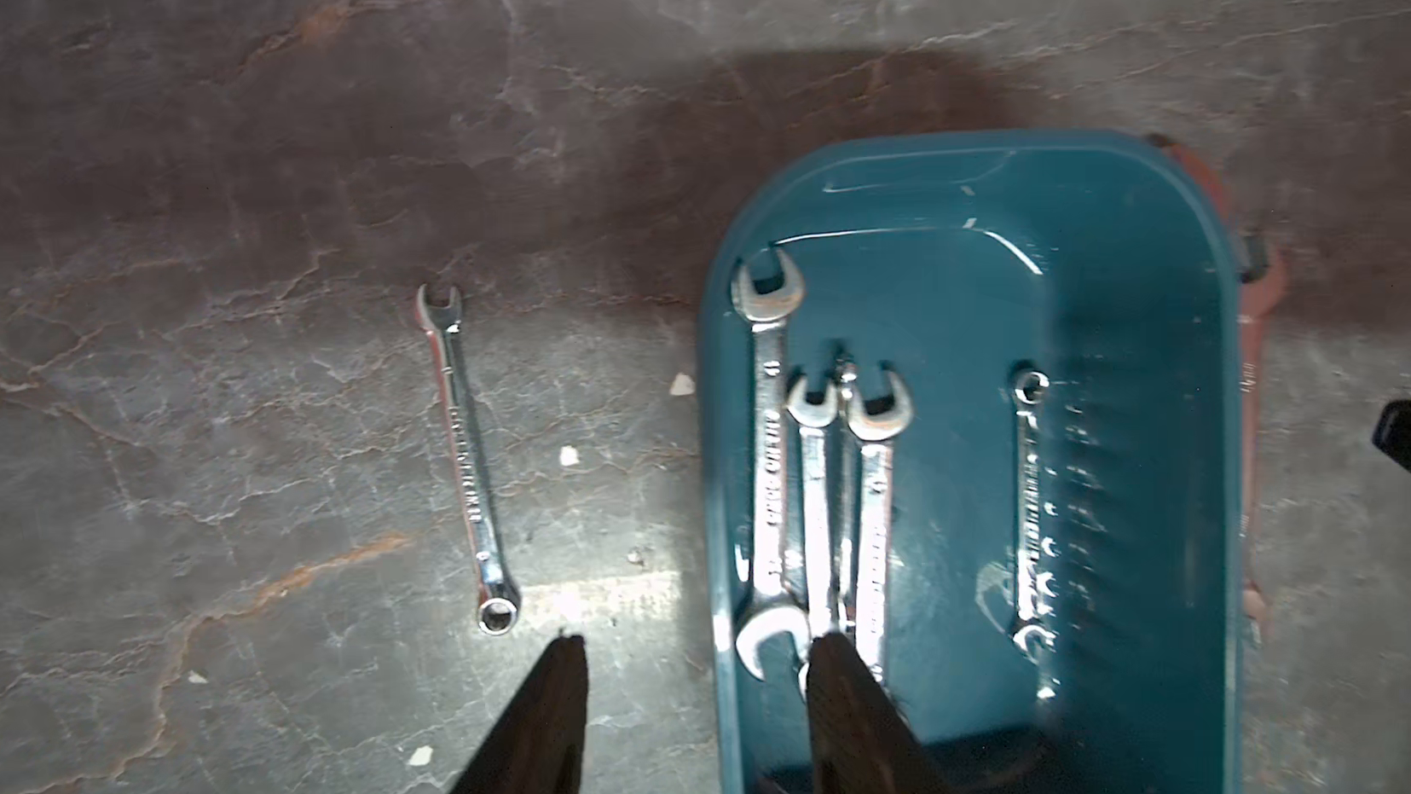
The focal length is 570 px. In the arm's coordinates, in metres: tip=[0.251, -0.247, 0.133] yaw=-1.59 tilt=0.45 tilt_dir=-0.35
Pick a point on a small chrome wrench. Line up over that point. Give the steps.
Small chrome wrench: pixel (1030, 381)
Going straight down, the gripper lands at: (649, 464)
Error right in the image ≈ 0.156 m
Error up in the image ≈ 0.026 m
Image right, in the arm's axes = (cos(yaw), sin(yaw)) = (cos(-1.59), sin(-1.59)) = (-0.019, -1.000)
Image up, in the arm's axes = (-sin(yaw), cos(yaw)) = (1.000, -0.019)
Move = error right × image right + error up × image up = 0.156 × (-0.019, -1.000) + 0.026 × (1.000, -0.019) = (0.023, -0.156) m
Goal = tip + move = (0.251, -0.247) + (0.023, -0.156) = (0.274, -0.403) m
Length of the move = √(0.023² + (-0.156)²) = 0.158 m
Lined up before moving (within 0.02 m)? 0.158 ≥ 0.02, so no
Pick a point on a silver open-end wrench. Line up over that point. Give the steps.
Silver open-end wrench: pixel (439, 317)
Going straight down, the gripper lands at: (649, 464)
Error right in the image ≈ -0.073 m
Error up in the image ≈ 0.053 m
Image right, in the arm's axes = (cos(yaw), sin(yaw)) = (cos(-1.59), sin(-1.59)) = (-0.019, -1.000)
Image up, in the arm's axes = (-sin(yaw), cos(yaw)) = (1.000, -0.019)
Move = error right × image right + error up × image up = -0.073 × (-0.019, -1.000) + 0.053 × (1.000, -0.019) = (0.054, 0.072) m
Goal = tip + move = (0.251, -0.247) + (0.054, 0.072) = (0.305, -0.175) m
Length of the move = √(0.054² + 0.072²) = 0.090 m
Lined up before moving (within 0.02 m)? 0.090 ≥ 0.02, so no
